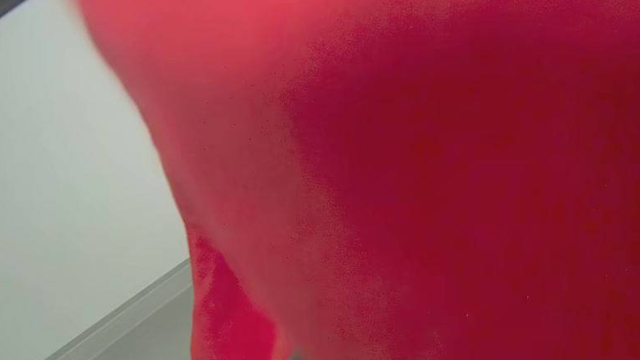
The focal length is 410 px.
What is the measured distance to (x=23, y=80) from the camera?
65.2cm

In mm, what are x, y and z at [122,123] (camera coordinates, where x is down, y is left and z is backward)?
(-101, 352, -774)

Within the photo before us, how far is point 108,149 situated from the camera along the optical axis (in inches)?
30.08

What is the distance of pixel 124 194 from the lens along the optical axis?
2.638 ft

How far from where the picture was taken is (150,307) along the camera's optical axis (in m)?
0.885

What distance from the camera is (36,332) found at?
0.727 m

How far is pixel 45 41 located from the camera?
0.660 meters

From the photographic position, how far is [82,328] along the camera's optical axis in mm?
786

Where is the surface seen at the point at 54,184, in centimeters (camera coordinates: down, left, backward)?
(0.8, 42.7, -70.7)

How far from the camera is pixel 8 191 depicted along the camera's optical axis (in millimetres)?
662

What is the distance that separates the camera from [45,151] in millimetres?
690

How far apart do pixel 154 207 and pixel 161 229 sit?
0.052 metres

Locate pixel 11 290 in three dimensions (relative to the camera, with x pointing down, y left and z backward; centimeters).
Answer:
(17.3, 48.2, -68.6)
